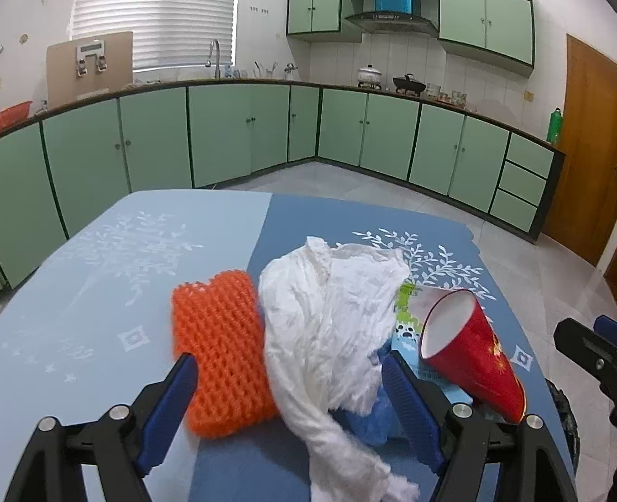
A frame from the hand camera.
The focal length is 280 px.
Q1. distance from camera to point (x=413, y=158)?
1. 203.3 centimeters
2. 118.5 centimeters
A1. 1

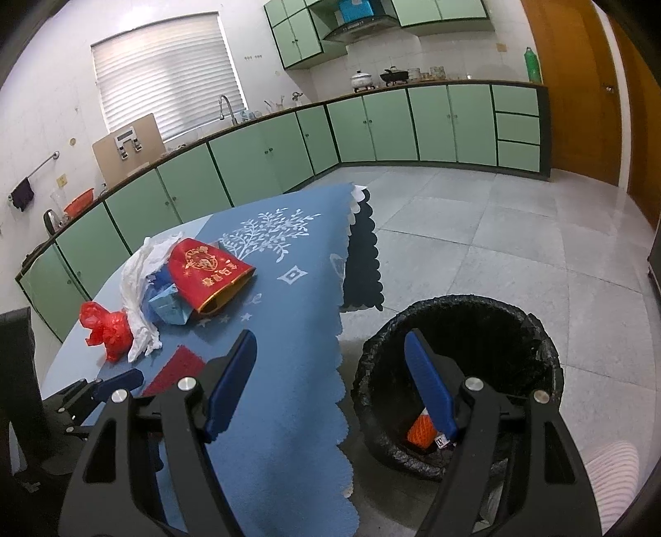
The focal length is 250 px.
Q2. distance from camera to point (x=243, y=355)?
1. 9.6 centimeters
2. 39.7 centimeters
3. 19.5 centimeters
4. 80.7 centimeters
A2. 1

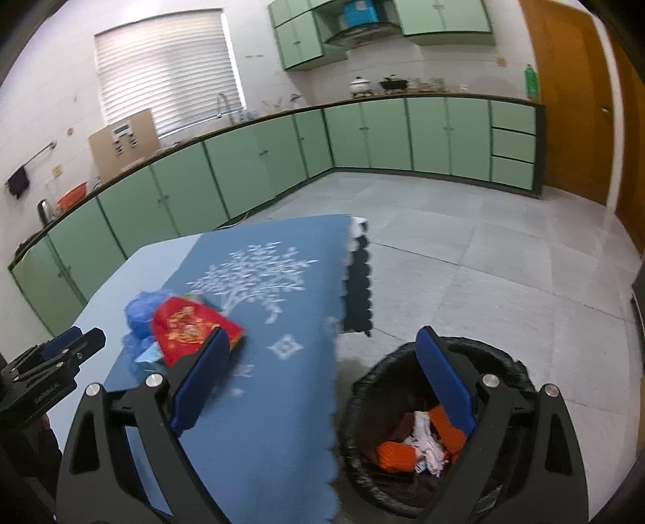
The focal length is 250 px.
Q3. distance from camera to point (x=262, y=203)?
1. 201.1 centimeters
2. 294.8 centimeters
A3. 1

